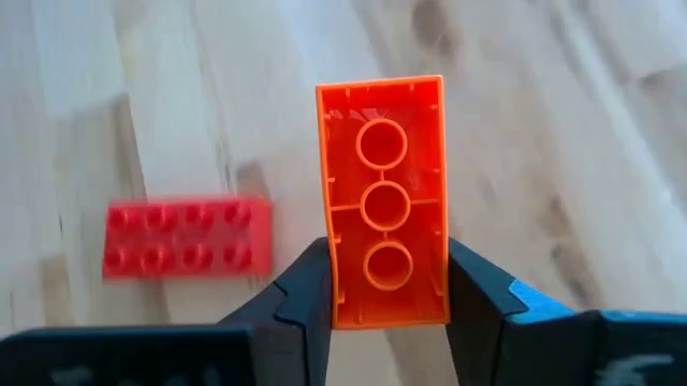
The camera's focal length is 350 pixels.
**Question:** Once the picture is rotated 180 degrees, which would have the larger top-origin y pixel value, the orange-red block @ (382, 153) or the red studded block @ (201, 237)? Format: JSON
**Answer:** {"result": "the orange-red block"}

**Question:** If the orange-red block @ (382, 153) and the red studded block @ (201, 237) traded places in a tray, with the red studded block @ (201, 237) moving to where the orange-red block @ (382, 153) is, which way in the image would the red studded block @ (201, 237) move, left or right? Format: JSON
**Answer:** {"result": "right"}

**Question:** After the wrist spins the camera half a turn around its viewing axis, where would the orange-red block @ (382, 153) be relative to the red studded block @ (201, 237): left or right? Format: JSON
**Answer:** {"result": "left"}

